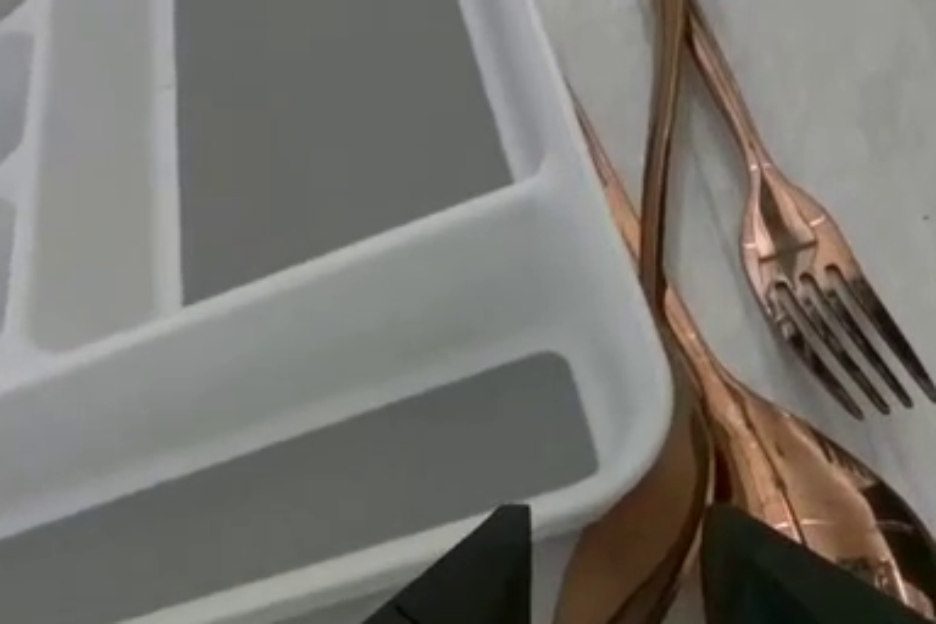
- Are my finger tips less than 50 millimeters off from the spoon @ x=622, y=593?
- yes
